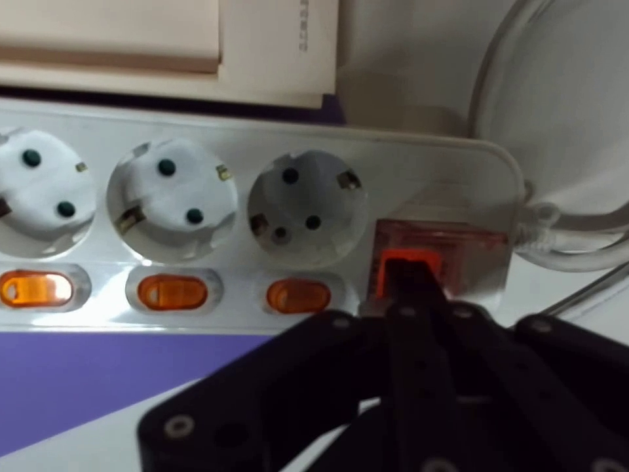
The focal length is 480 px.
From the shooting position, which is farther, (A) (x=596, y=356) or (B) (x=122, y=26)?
(B) (x=122, y=26)

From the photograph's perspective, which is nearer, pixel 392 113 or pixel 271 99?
pixel 271 99

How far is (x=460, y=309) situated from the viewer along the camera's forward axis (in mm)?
128

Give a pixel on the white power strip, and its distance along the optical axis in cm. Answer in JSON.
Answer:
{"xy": [425, 157], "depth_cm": 15.5}

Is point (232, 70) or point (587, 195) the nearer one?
point (232, 70)

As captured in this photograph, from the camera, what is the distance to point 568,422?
0.079 m

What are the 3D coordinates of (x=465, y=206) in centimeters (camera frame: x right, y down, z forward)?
(5.1, -1.0, 16.3)

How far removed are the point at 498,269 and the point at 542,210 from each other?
0.151 feet

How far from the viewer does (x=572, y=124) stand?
0.205m

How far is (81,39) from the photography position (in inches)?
6.54

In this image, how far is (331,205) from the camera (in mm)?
175

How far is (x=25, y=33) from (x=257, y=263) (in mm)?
110

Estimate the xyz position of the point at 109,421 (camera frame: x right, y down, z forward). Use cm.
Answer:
(-9.0, 8.1, 21.2)

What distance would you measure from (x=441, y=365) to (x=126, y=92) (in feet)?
0.398

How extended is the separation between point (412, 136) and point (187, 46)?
8.5 centimetres

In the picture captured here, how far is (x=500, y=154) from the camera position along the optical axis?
0.159 meters

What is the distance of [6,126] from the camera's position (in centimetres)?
13.9

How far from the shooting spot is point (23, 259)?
14.9 cm
